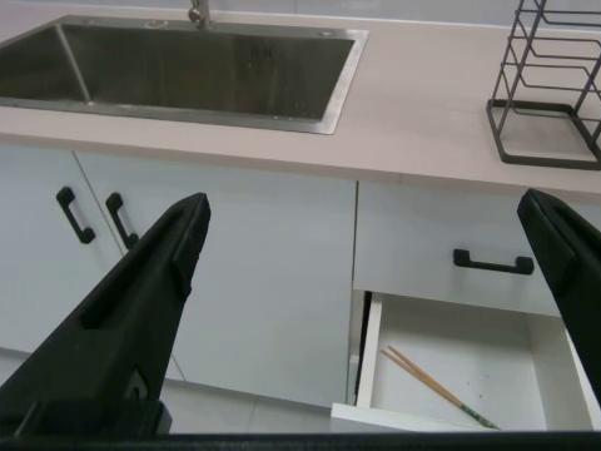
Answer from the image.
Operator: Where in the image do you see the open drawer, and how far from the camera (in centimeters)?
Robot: (465, 375), 67.9 cm
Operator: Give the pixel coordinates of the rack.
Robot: (560, 75)
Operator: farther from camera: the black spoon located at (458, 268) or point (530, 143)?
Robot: I can't find the black spoon in this picture.
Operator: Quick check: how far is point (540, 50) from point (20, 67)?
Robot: The real-world distance between point (540, 50) and point (20, 67) is approximately 99.3 cm.
